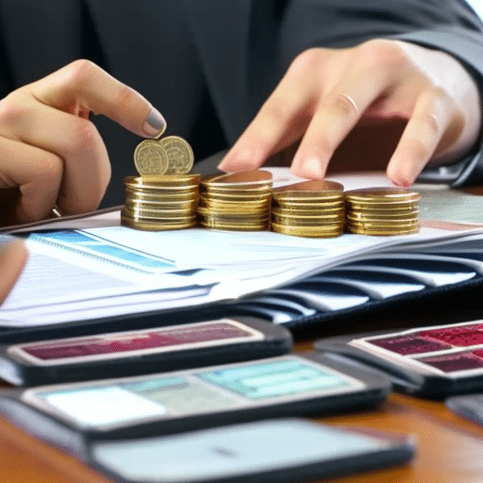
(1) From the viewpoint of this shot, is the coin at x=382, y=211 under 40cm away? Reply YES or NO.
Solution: NO
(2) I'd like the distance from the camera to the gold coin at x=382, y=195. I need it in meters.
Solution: The gold coin at x=382, y=195 sits about 0.519m away.
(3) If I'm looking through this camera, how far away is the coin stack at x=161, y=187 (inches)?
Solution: 20.8in or so.
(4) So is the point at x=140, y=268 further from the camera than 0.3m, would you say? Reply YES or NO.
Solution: YES
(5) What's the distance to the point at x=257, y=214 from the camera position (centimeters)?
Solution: I'd say 52.4cm.
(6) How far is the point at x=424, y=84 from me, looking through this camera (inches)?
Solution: Somewhere near 27.0in.
